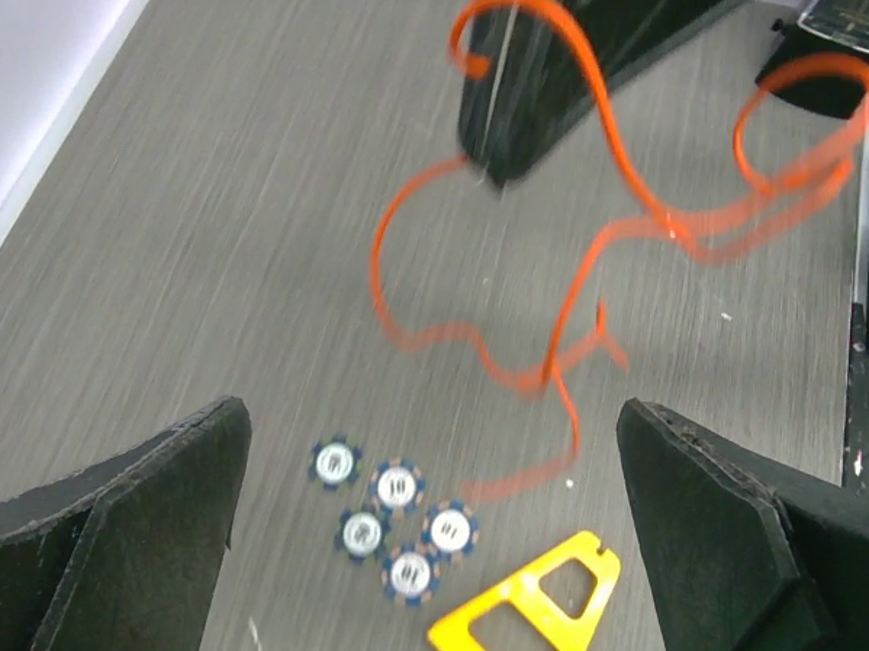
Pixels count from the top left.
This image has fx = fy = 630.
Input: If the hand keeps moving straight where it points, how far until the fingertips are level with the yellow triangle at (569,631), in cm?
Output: Roughly 3 cm.
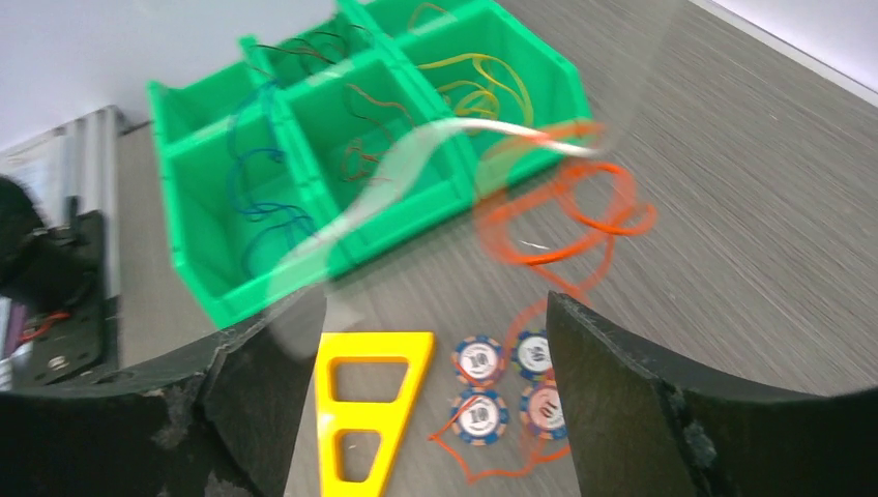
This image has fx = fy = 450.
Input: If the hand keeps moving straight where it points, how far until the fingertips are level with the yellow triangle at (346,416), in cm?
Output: Roughly 3 cm.
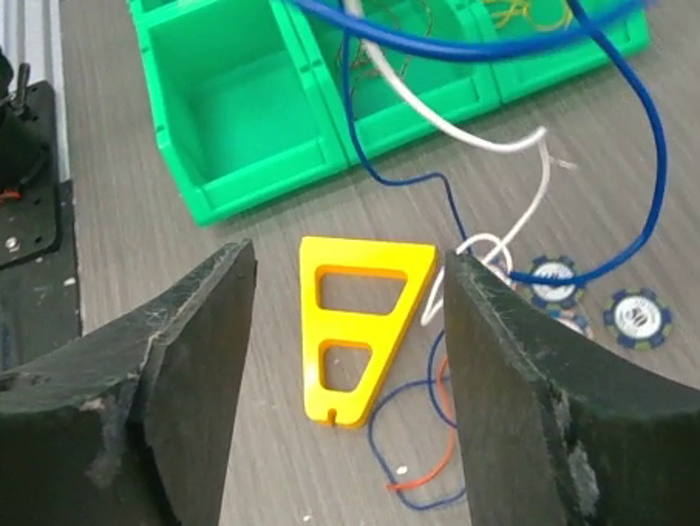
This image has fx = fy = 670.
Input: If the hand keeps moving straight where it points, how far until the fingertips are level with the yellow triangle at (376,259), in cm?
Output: Roughly 17 cm.
